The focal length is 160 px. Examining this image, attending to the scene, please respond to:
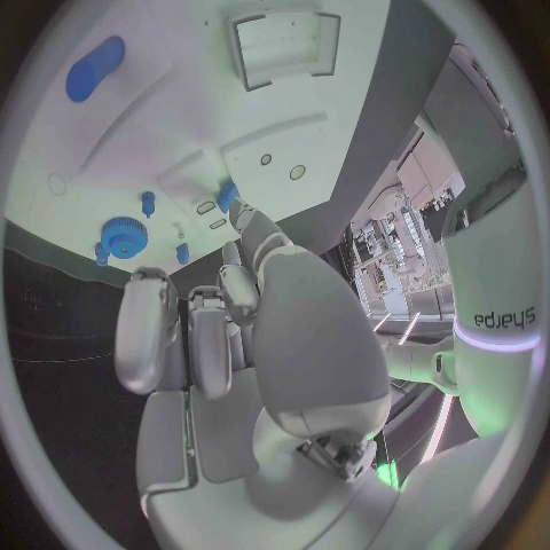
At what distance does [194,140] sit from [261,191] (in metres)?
0.102

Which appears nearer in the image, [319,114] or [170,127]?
[170,127]

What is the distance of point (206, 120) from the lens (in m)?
0.096

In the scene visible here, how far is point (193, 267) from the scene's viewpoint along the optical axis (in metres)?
0.310

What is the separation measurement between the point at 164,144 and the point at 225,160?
59mm

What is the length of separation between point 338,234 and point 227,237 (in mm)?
424

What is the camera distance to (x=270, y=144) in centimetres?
13.4

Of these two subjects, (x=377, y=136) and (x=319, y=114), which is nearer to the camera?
(x=319, y=114)

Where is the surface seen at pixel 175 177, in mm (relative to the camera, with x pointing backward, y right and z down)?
(-120, -90, -75)

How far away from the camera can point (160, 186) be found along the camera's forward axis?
11.9 cm

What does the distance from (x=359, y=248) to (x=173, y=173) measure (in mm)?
3414

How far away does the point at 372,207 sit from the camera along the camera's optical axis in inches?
87.55

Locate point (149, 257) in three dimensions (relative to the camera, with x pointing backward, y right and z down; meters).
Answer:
(-0.209, -0.200, -0.024)

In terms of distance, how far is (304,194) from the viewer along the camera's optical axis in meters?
0.232

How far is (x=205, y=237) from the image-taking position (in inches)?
9.41

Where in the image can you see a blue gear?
(122,237)

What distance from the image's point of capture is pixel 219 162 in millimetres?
136

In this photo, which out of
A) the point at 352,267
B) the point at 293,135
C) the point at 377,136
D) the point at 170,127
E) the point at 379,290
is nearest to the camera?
the point at 170,127
